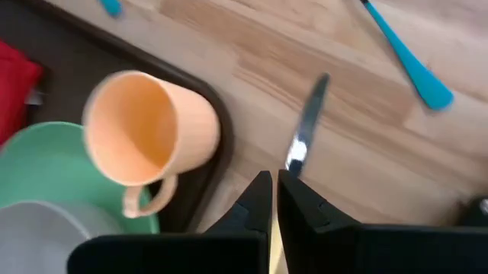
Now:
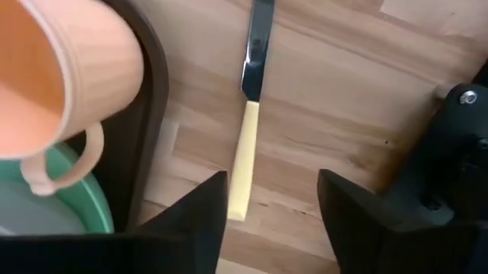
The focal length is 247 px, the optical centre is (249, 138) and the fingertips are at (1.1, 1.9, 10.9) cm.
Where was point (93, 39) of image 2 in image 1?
[197, 119]
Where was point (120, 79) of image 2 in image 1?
[203, 146]
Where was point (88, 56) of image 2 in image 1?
[192, 129]
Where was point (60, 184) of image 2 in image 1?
[141, 213]
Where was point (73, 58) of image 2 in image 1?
[185, 129]
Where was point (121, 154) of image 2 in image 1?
[182, 203]
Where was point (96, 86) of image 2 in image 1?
[189, 148]
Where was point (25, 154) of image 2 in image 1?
[131, 185]
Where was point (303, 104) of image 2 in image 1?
[335, 188]
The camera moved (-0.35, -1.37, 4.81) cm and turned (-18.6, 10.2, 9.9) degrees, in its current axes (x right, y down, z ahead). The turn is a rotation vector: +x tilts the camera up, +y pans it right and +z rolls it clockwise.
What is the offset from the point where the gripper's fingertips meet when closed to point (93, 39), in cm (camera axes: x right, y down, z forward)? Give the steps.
Same point in image 1: (197, 119)
Lens distortion: small
Corrected for the turn = (197, 119) rotated by (18.6, -10.2, -9.9) degrees = (132, 45)
Parallax in x = 132 - 93 = 39 px
Pixels from centre = 132 - 249 = -117 px
Depth = (focal length · move right - pixels from centre · move ahead) / parallax = (247 · (-0.35) - (-117) · 4.81) / 39 = (-86.45 - (-562.77)) / 39 = 476.32 / 39 = 12.2 cm
Right of the camera = (x - centre x) · depth / focal length = (93 - 249) · 12.2 / 247 = -7.7 cm
Down from the camera = (y - centre y) · depth / focal length = (39 - 138) · 12.2 / 247 = -4.9 cm
From the fingertips = (right, down, depth) - fingertips = (-7.7, -4.9, 12.2) - (1.1, 1.9, 10.9) = (-8.8, -6.8, 1.3) cm
Is that point where the fingertips would close? no
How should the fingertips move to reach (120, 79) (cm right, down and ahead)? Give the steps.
Same point in image 1: (203, 146)
Lens distortion: small
Corrected for the turn = (203, 146) rotated by (18.6, -10.2, -9.9) degrees = (147, 75)
Parallax in x = 147 - 120 = 27 px
Pixels from centre = 147 - 249 = -102 px
Depth = (focal length · move right - pixels from centre · move ahead) / parallax = (247 · (-0.35) - (-102) · 4.81) / 27 = (-86.45 - (-490.62)) / 27 = 404.17 / 27 = 15.0 cm
Right of the camera = (x - centre x) · depth / focal length = (120 - 249) · 15.0 / 247 = -7.8 cm
Down from the camera = (y - centre y) · depth / focal length = (79 - 138) · 15.0 / 247 = -3.6 cm
From the fingertips = (right, down, depth) - fingertips = (-7.8, -3.6, 15.0) - (1.1, 1.9, 10.9) = (-8.9, -5.5, 4.1) cm
Is that point where the fingertips would close? no
